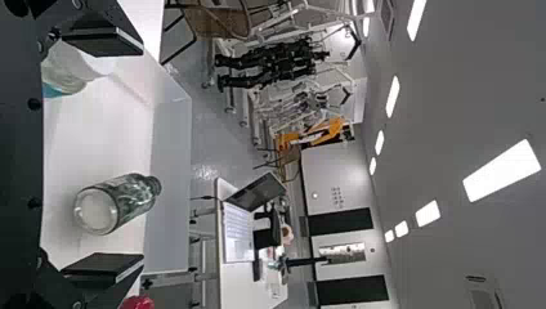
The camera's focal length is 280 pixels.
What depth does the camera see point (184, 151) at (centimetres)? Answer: 53.4 cm.
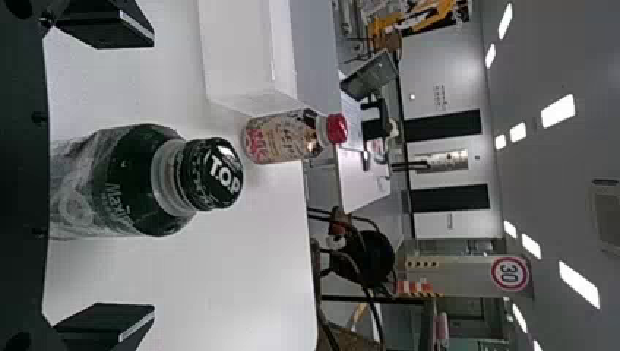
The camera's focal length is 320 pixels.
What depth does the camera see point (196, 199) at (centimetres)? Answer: 14.3 cm.
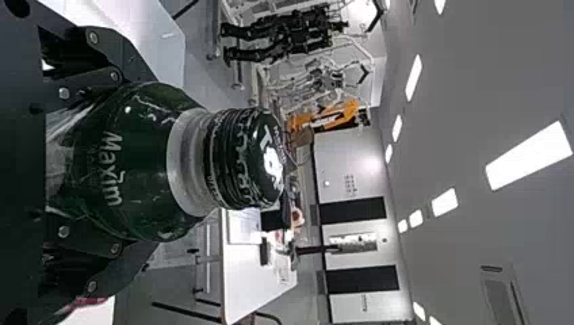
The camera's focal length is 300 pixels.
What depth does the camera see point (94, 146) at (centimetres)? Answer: 9.9 cm.
